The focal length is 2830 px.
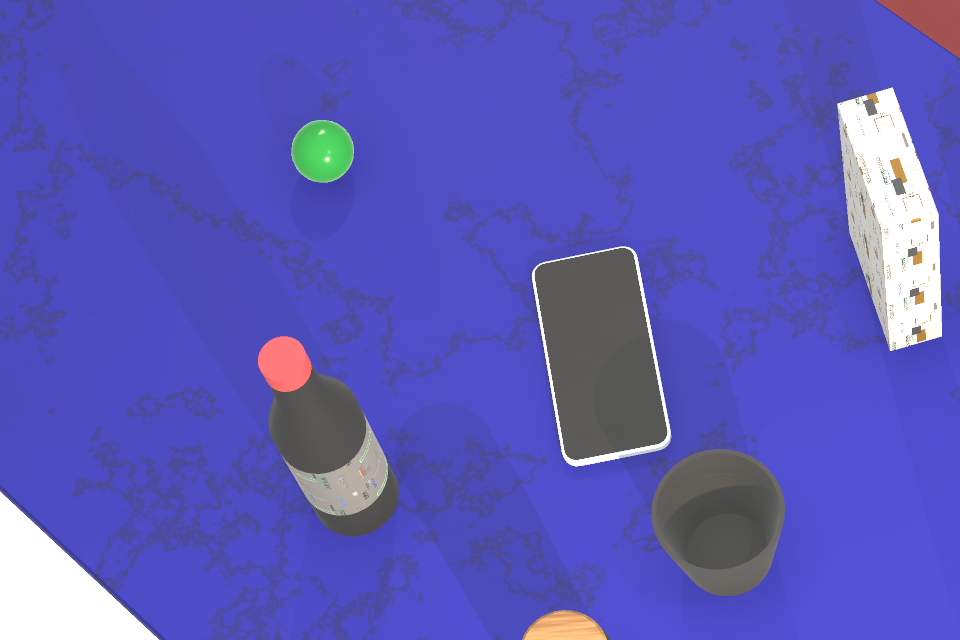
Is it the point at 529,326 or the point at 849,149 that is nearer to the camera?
the point at 849,149

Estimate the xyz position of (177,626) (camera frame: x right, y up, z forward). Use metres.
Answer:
(-0.206, -0.209, 1.928)

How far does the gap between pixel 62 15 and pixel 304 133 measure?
25.1cm

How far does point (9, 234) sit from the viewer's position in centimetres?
208.0

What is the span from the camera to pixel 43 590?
9.708ft

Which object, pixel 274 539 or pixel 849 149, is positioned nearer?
pixel 849 149

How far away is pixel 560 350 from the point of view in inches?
77.18

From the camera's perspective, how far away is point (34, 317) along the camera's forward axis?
204.8cm

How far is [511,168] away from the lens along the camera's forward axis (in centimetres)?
203.7

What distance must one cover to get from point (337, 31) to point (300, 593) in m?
0.44

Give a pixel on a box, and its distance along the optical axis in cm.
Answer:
(891, 218), 176.6 cm

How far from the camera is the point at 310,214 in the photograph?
6.716 ft

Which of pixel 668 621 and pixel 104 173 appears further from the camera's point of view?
pixel 104 173

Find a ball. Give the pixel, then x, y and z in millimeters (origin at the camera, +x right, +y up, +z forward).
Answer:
[322,151], at (-112, 120, 2019)

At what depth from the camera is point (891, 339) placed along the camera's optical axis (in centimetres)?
191.2

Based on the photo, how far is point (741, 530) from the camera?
1.89 m

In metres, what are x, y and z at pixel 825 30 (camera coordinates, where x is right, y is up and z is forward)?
(0.249, 0.209, 2.043)

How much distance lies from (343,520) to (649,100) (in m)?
0.39

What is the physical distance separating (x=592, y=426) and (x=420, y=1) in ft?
1.24
